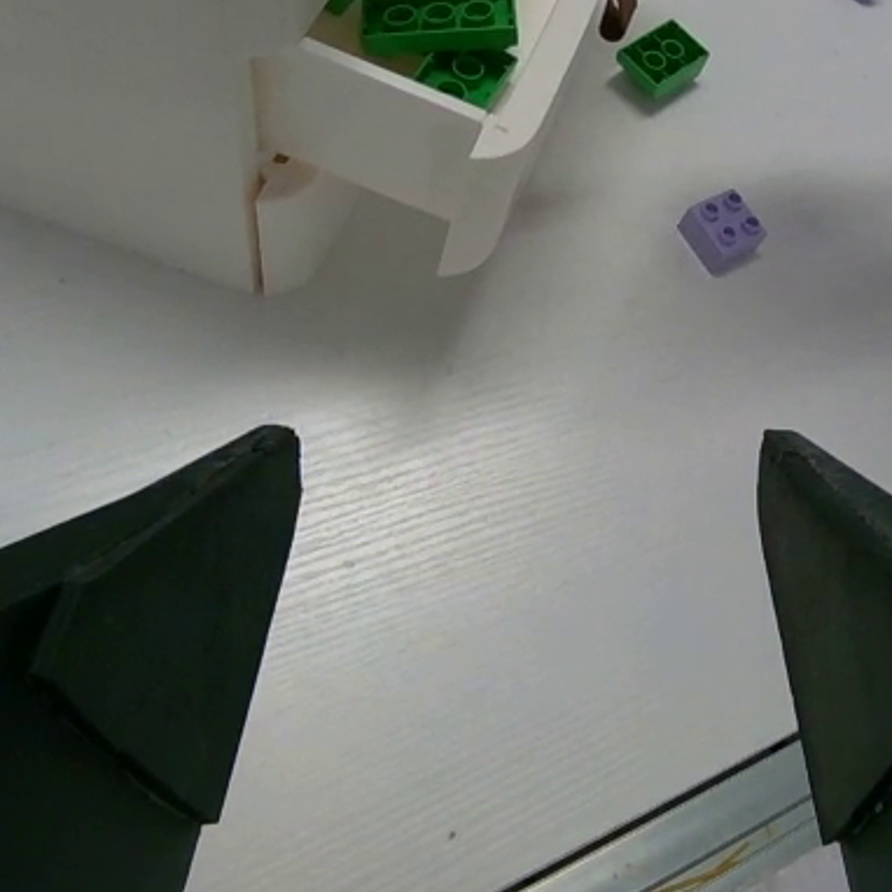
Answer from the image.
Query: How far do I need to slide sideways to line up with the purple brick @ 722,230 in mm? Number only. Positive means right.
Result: 89
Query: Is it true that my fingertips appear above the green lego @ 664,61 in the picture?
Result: no
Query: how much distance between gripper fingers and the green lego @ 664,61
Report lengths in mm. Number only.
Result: 412
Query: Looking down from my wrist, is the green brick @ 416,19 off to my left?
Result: yes
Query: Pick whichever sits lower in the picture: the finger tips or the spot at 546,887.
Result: the spot at 546,887
